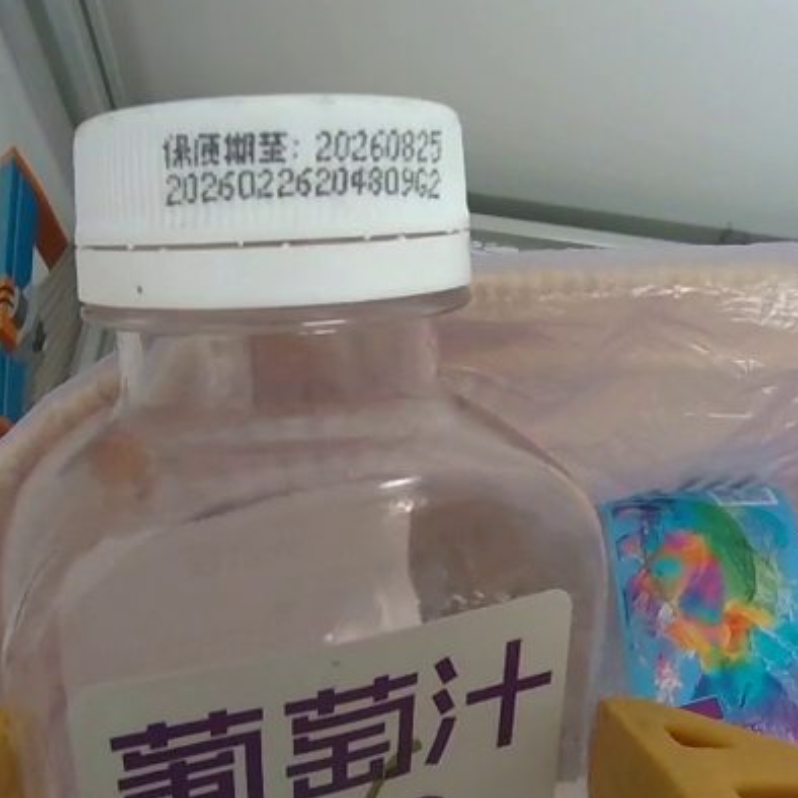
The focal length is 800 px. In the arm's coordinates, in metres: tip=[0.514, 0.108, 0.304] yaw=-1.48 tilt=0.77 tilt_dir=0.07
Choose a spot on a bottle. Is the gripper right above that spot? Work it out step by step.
Bottle: pixel (304, 590)
Spot straight below the gripper: (315, 744)
Error right in the image ≈ -0.001 m
Error up in the image ≈ 0.014 m
Image right, in the arm's axes = (cos(yaw), sin(yaw)) = (cos(-1.48), sin(-1.48)) = (0.091, -0.996)
Image up, in the arm's axes = (-sin(yaw), cos(yaw)) = (0.996, 0.091)
Move = error right * image right + error up * image up = -0.001 * (0.091, -0.996) + 0.014 * (0.996, 0.091) = (0.014, 0.002) m
Target = tip + move = (0.514, 0.108) + (0.014, 0.002) = (0.528, 0.110) m
Distance to move = sqrt(0.014^2 + 0.002^2) = 0.014 m
Lined up (within 0.02 m)? 0.014 < 0.02, so yes
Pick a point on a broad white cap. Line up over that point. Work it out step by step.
Broad white cap: pixel (233, 203)
Spot straight below the gripper: (315, 744)
Error right in the image ≈ -0.007 m
Error up in the image ≈ 0.045 m
Image right, in the arm's axes = (cos(yaw), sin(yaw)) = (cos(-1.48), sin(-1.48)) = (0.091, -0.996)
Image up, in the arm's axes = (-sin(yaw), cos(yaw)) = (0.996, 0.091)
Move = error right * image right + error up * image up = -0.007 * (0.091, -0.996) + 0.045 * (0.996, 0.091) = (0.044, 0.011) m
Target = tip + move = (0.514, 0.108) + (0.044, 0.011) = (0.558, 0.119) m
Distance to move = sqrt(0.044^2 + 0.011^2) = 0.045 m
Lined up before the move (within 0.02 m)? 0.045 >= 0.02, so no
